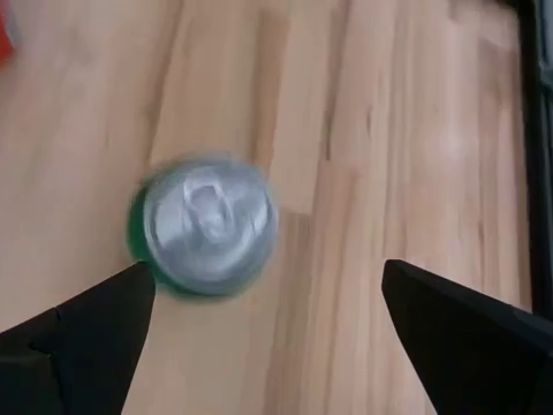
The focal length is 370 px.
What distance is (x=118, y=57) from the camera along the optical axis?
26.6 cm

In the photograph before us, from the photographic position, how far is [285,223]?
0.30 metres

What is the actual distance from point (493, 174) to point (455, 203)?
2.63 inches

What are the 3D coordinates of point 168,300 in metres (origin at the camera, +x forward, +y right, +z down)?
(0.249, -0.074, 0.064)

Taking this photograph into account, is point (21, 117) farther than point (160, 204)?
Yes

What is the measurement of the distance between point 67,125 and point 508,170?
42.7 centimetres

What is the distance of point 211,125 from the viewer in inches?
11.31

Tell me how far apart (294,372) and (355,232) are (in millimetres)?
124

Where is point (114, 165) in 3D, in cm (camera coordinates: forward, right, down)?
(25.1, -11.3, -2.9)

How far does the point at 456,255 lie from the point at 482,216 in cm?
5.6

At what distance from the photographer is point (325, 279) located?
11.96 inches

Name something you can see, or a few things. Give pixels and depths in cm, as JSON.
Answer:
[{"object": "green can", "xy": [204, 226], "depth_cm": 14.3}]

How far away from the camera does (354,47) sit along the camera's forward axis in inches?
14.29

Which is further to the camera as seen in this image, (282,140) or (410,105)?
(410,105)

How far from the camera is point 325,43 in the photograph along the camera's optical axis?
350mm

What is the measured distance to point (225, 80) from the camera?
0.30 metres

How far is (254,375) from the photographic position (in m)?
0.27

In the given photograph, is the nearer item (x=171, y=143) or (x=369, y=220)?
(x=171, y=143)
